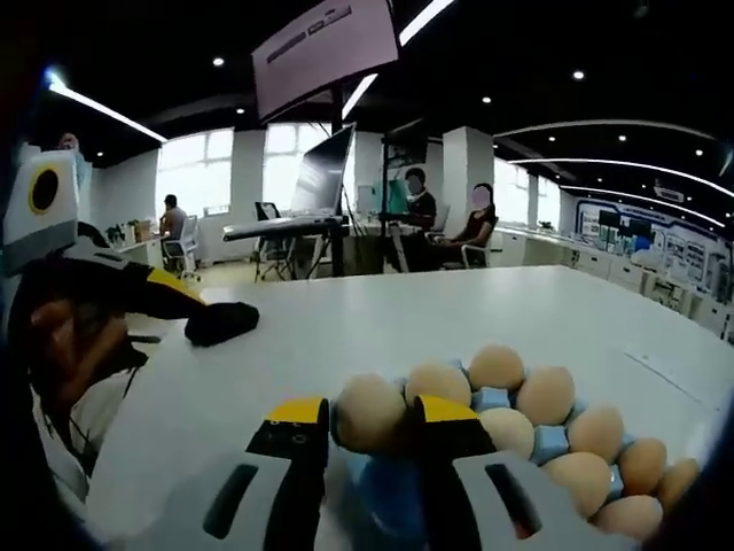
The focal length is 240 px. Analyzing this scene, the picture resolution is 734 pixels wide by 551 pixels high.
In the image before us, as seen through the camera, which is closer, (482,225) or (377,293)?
(377,293)

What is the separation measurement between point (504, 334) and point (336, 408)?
0.805 ft

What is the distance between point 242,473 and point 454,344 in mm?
249

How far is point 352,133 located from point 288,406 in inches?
23.20

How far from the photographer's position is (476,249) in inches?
77.54

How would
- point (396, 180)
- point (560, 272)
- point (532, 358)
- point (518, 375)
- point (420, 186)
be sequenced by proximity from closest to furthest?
1. point (518, 375)
2. point (532, 358)
3. point (560, 272)
4. point (396, 180)
5. point (420, 186)

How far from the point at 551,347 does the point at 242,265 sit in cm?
450.4

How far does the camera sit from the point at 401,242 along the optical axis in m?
2.206

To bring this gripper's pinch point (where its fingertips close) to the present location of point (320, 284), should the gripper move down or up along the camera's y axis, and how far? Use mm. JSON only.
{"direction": "up", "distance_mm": 57}

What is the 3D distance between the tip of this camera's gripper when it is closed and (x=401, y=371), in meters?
0.090

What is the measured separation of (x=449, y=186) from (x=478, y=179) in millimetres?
607

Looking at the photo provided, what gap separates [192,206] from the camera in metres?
3.552

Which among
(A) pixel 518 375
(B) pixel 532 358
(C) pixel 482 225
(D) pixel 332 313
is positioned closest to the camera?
(A) pixel 518 375

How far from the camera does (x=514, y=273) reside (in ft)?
1.954

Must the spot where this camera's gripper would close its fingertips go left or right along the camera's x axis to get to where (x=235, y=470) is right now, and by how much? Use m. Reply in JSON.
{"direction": "left", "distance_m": 0.048}

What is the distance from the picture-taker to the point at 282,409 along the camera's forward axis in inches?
3.30

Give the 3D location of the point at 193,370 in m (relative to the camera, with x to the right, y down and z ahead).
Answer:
(-0.176, 0.084, 0.182)

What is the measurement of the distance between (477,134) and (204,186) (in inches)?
206.26

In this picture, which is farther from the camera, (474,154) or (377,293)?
(474,154)

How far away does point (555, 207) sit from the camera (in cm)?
541.0

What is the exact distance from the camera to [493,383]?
5.32 inches

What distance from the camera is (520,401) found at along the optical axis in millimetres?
116

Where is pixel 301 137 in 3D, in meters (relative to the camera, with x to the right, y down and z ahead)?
(-1.320, -2.798, 3.839)

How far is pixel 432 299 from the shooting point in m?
0.395

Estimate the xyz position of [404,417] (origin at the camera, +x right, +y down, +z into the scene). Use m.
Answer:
(0.017, 0.068, 0.110)

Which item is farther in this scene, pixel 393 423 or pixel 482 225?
pixel 482 225

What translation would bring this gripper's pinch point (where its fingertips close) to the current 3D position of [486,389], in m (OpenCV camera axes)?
(0.063, 0.011, 0.004)
